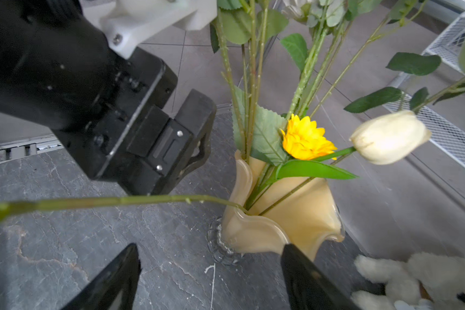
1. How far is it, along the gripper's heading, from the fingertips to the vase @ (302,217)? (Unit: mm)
Roughly 120 mm.
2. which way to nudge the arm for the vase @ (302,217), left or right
I'd say right.
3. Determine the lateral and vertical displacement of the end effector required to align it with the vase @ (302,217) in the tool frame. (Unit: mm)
The gripper should go 118 mm to the right and 103 mm down.
